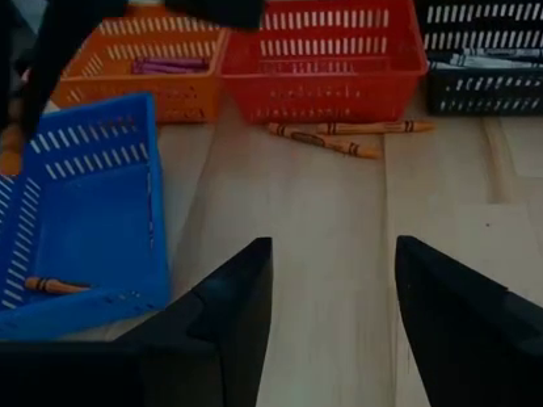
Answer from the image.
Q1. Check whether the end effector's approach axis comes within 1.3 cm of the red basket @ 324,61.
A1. No

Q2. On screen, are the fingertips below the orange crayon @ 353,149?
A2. Yes

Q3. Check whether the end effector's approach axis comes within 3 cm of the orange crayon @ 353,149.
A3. No

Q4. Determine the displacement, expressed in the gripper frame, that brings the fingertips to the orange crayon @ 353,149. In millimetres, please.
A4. Right 33 mm, down 35 mm, forward 214 mm

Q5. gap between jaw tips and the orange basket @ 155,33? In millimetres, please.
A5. 362 mm

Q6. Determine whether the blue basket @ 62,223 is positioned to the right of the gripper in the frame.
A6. No

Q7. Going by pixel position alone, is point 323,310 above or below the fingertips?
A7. Below

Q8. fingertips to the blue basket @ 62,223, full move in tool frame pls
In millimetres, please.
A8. Left 176 mm, down 78 mm, forward 175 mm

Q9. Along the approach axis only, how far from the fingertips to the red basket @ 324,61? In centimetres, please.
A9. 32 cm

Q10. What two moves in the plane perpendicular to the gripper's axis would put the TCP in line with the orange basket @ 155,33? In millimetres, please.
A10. Left 144 mm, up 45 mm

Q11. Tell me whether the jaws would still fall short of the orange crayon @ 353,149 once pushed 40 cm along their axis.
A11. No

